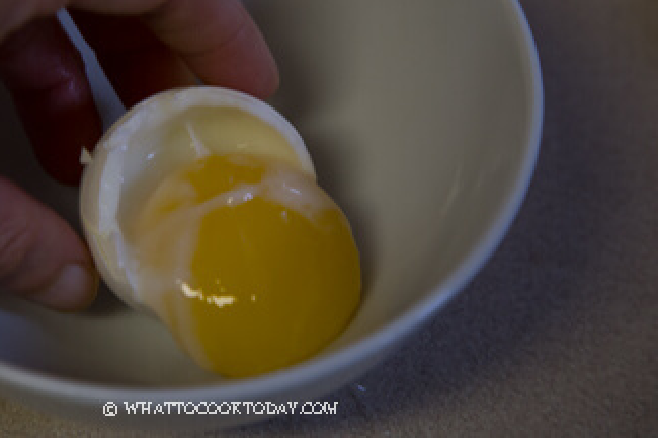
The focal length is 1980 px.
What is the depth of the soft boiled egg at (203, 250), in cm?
36.6
